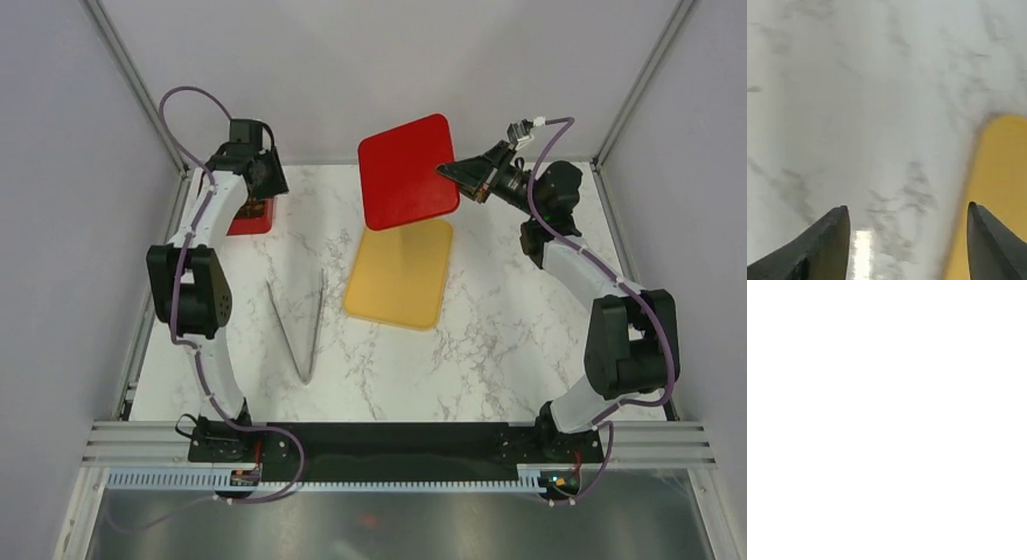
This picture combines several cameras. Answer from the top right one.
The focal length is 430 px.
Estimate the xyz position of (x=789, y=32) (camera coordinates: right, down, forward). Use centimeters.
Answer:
(-7.8, -8.6, 35.3)

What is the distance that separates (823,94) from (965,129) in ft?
0.450

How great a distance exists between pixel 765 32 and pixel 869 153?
129 millimetres

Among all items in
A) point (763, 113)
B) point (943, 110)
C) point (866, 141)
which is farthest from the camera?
point (943, 110)

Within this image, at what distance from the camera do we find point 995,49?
41.9 centimetres

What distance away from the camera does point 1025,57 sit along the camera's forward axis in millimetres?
431

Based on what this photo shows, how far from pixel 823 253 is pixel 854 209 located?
0.264 m

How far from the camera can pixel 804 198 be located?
0.354 metres

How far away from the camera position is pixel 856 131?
1.214ft

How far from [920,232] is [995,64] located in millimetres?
179

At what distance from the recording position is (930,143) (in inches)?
15.45

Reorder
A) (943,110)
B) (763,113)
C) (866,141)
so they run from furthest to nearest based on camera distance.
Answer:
1. (943,110)
2. (866,141)
3. (763,113)

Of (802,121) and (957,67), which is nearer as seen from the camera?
(802,121)

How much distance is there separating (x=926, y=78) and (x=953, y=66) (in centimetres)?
3.0

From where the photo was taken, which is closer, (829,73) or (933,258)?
(829,73)

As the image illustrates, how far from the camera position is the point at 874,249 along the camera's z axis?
0.372 meters

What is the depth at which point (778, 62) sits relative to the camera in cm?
35.0

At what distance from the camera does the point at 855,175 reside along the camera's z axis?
14.51 inches

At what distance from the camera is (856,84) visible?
0.371 metres

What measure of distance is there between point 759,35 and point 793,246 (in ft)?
0.899

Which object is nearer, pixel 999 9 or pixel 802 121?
pixel 802 121

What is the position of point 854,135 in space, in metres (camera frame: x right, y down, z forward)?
(-0.027, -0.004, 0.369)

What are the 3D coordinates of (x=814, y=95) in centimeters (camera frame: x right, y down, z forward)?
(-5.9, -3.6, 35.9)
